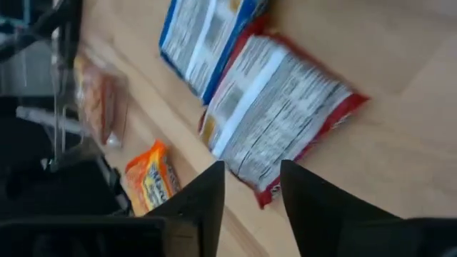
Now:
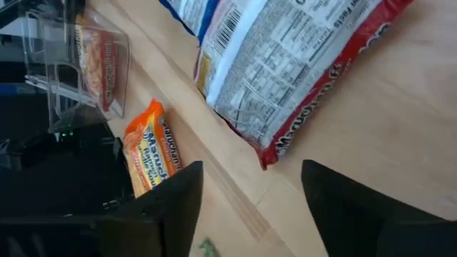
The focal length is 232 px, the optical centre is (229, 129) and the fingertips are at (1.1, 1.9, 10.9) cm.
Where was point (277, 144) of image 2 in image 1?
[272, 190]
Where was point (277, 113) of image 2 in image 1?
[273, 169]
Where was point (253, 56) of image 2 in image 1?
[253, 126]
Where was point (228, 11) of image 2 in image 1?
[231, 88]
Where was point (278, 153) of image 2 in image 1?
[272, 196]
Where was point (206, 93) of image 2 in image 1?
[211, 146]
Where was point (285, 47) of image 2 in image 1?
[278, 123]
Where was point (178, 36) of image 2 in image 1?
[178, 85]
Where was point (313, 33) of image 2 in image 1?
[298, 118]
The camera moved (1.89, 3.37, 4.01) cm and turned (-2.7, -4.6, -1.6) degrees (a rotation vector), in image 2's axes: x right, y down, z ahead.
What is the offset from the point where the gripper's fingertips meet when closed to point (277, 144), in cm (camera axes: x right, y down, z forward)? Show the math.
In image 1: (272, 190)
Lens distortion: small
Corrected for the turn = (272, 190) rotated by (2.7, 4.6, 1.6) degrees = (289, 181)
Disparity in y = 181 - 144 = 37 px
Pixels from centre = 181 - 129 = 52 px
Depth = (focal length * move down - pixels from centre * move ahead) / disparity = (232 * 3.37 - 52 * 4.01) / 37 = (781.84 - 208.52) / 37 = 573.32 / 37 = 15.5 cm
Right of the camera = (x - centre x) * depth / focal length = (277 - 229) * 15.5 / 232 = 3.2 cm
Down from the camera = (y - centre y) * depth / focal length = (144 - 129) * 15.5 / 232 = 1.0 cm
Offset = (right, down, depth) - fingertips = (3.2, 1.0, 15.5) - (1.1, 1.9, 10.9) = (2.1, -0.9, 4.6) cm
If I closed now, would that point be between the fingertips? no
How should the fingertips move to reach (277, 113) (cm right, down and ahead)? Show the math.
In image 1: (273, 169)
Lens distortion: small
Corrected for the turn = (273, 169) rotated by (2.7, 4.6, 1.6) degrees = (291, 160)
Disparity in y = 160 - 113 = 47 px
Pixels from centre = 160 - 129 = 31 px
Depth = (focal length * move down - pixels from centre * move ahead) / disparity = (232 * 3.37 - 31 * 4.01) / 47 = (781.84 - 124.31) / 47 = 657.53 / 47 = 14.0 cm
Right of the camera = (x - centre x) * depth / focal length = (277 - 229) * 14.0 / 232 = 2.9 cm
Down from the camera = (y - centre y) * depth / focal length = (113 - 129) * 14.0 / 232 = -1.0 cm
Offset = (right, down, depth) - fingertips = (2.9, -1.0, 14.0) - (1.1, 1.9, 10.9) = (1.8, -2.9, 3.1) cm
If I closed now, would that point be between the fingertips? no
